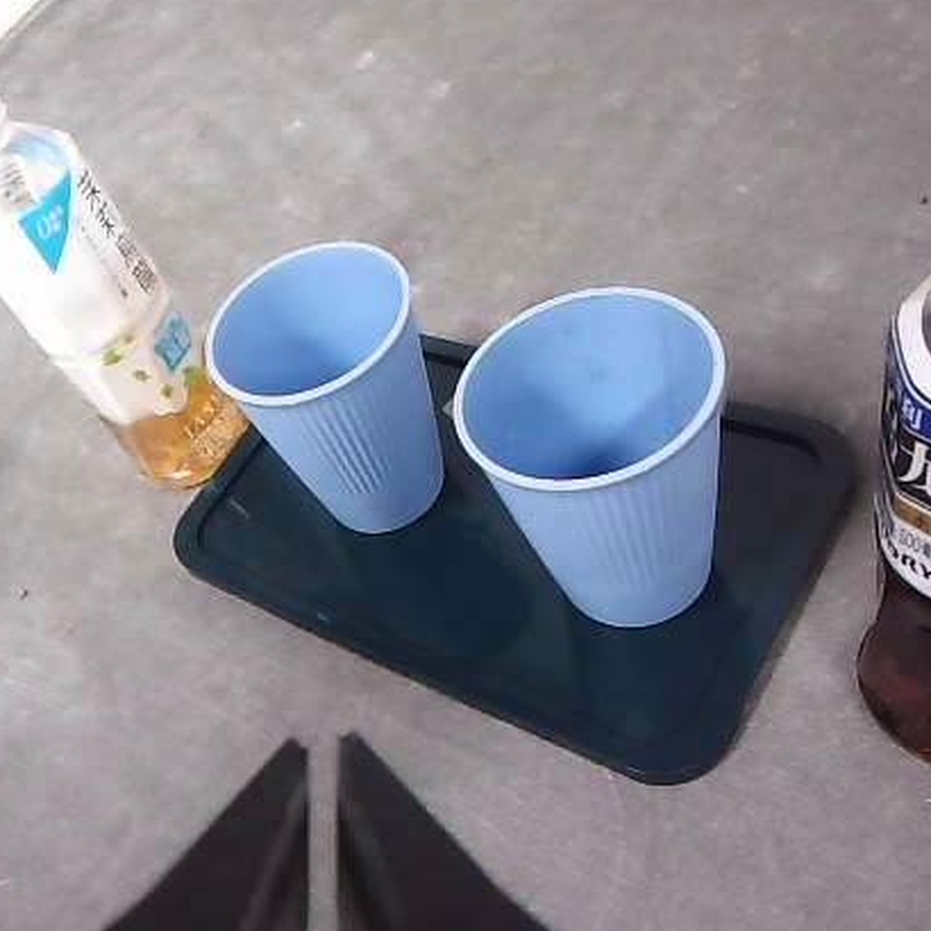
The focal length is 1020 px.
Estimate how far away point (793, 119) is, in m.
0.510
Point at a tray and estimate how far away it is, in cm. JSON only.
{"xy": [443, 598], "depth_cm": 42.5}
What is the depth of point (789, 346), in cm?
43.5
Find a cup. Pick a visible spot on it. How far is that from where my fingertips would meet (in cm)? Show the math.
Where the fingertips would meet: pixel (326, 771), depth ≈ 12.3 cm
Cup: pixel (589, 403), depth ≈ 37.5 cm
Ahead = object depth - fingertip depth = 37.5 - 12.3 = 25.2 cm
Right of the fingertips ≈ 9.8 cm
Down from the fingertips ≈ -7.5 cm
Total distance = sqrt(ahead^2 + right^2 + down^2) = sqrt(25.2^2 + 9.8^2 + (-7.5)^2) = 28.1 cm
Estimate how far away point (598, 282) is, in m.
0.497
